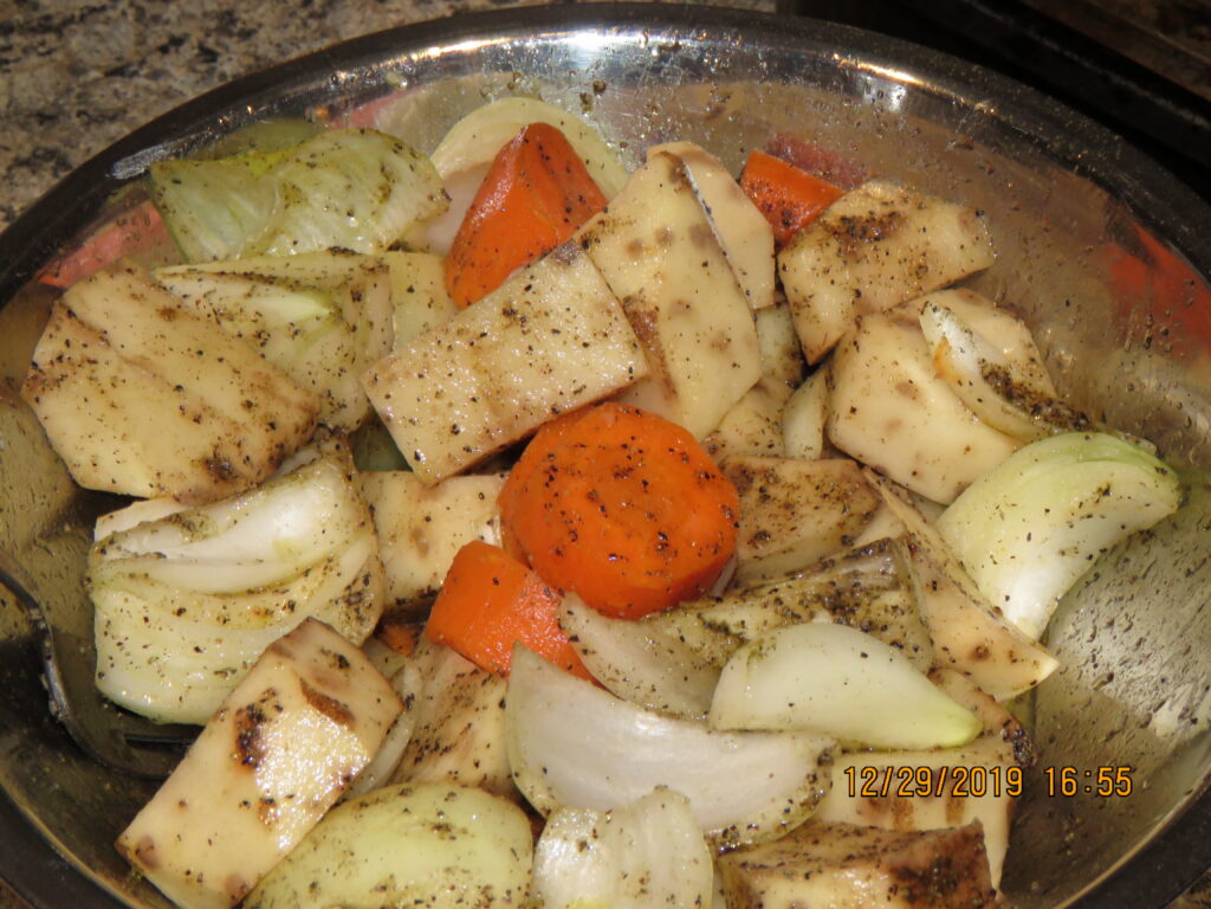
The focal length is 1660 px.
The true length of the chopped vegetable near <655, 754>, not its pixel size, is 5.0 cm.
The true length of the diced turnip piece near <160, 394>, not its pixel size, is 4.9 cm.
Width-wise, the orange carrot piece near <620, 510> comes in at 4.0 cm.
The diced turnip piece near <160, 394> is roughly 3.5 cm across.
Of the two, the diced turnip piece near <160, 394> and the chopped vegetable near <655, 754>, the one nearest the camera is the chopped vegetable.
